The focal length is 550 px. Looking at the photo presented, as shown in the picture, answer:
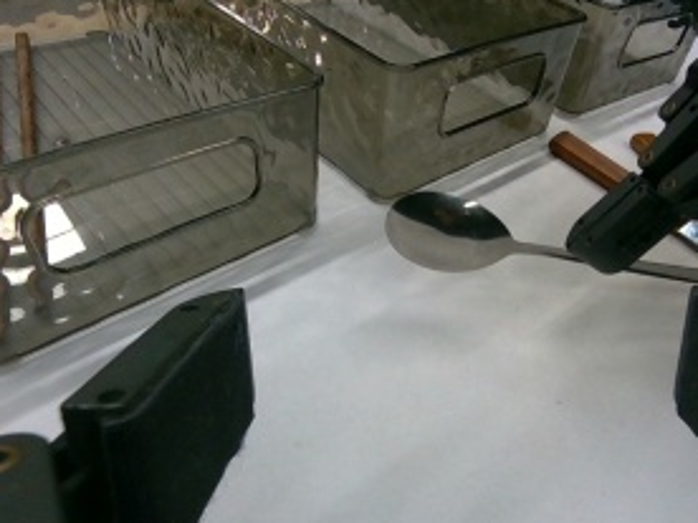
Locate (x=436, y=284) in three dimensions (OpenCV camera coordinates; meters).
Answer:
(0.041, 0.011, 0.253)

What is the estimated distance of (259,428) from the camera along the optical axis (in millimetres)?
197

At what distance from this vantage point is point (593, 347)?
22.8 centimetres

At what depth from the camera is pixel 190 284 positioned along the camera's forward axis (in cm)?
24.6

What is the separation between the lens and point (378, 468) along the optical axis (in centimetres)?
18.7

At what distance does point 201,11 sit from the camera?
290 mm

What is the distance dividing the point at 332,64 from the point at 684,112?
16.0 centimetres

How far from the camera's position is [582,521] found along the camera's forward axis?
0.567ft

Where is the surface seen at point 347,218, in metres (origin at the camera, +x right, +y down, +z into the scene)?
(0.000, -0.022, 0.284)

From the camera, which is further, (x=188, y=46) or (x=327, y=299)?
(x=188, y=46)

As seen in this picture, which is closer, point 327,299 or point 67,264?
point 67,264

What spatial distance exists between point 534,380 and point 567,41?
0.205 m

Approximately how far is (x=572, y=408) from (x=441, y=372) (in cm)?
5.4

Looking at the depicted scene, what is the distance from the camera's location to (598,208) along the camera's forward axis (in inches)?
8.58

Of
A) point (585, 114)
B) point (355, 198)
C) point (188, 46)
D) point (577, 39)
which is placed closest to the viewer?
point (355, 198)

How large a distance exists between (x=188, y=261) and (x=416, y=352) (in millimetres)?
101

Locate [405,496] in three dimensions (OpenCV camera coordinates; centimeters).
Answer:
(1.9, 7.8, 17.9)

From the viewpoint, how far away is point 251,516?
0.174 meters

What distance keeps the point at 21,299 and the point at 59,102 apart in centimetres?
18.7

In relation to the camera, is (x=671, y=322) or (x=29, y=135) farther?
(x=29, y=135)

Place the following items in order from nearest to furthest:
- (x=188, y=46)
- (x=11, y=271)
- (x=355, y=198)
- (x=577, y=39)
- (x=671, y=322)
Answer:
(x=11, y=271), (x=671, y=322), (x=355, y=198), (x=188, y=46), (x=577, y=39)

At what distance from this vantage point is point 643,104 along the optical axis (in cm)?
39.9

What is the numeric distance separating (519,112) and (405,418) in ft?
0.677
